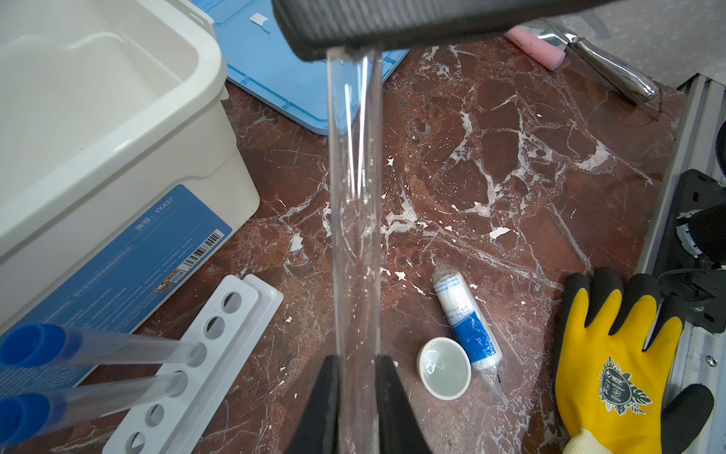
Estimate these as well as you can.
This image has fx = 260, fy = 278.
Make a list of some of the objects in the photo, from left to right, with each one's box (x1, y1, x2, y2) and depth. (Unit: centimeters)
1. white test tube rack: [102, 275, 283, 454], 21.6 cm
2. blue plastic tray: [193, 0, 408, 135], 38.7 cm
3. small white cup: [417, 337, 471, 400], 23.6 cm
4. white blue wrapped packet: [433, 265, 503, 372], 24.1 cm
5. pink cylindrical object: [504, 26, 565, 71], 40.7 cm
6. metal handled knife: [518, 19, 659, 104], 38.2 cm
7. yellow black glove: [555, 268, 714, 454], 23.1 cm

